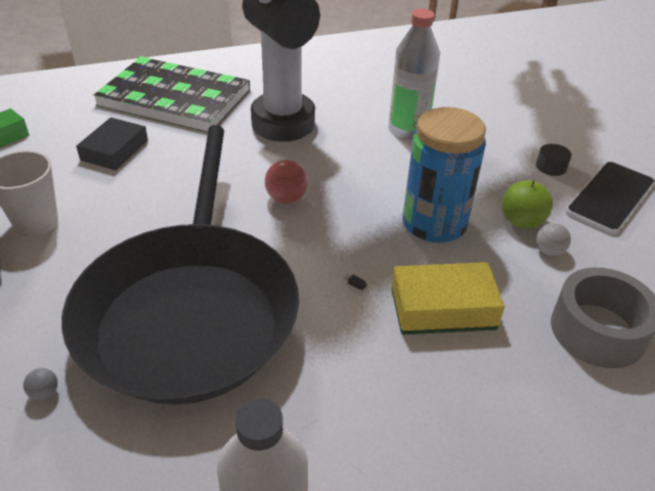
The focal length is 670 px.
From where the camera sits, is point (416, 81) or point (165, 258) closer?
point (165, 258)

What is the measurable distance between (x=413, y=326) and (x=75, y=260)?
0.405 metres

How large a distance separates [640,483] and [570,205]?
1.271 feet

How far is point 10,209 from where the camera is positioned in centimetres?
78.0

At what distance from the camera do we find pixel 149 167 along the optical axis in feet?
3.044

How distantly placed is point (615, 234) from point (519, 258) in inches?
5.56

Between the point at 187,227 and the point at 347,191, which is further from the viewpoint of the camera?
the point at 347,191

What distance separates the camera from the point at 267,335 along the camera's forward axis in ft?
2.326

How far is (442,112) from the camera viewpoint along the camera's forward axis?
77.1cm

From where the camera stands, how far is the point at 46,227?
81.8 cm

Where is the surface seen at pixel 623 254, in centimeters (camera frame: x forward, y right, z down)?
(82.3, 36.6, 1.1)

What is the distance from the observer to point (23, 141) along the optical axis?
0.965 metres

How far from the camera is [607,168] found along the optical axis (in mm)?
941

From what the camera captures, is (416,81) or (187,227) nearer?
(187,227)

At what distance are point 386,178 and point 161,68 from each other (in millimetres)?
443

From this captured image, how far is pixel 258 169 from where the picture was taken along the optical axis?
36.66 inches

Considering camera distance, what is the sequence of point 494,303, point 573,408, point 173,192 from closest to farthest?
point 573,408 < point 494,303 < point 173,192

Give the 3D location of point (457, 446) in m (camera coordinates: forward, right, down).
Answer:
(0.622, 0.122, 0.188)

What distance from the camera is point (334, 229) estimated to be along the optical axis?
842 mm

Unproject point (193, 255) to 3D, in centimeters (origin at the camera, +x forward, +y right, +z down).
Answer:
(78.0, -15.6, 1.1)

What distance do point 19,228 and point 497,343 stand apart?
0.577m

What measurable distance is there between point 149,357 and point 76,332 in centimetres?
7.7

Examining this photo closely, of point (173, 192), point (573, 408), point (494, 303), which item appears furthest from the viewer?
point (173, 192)
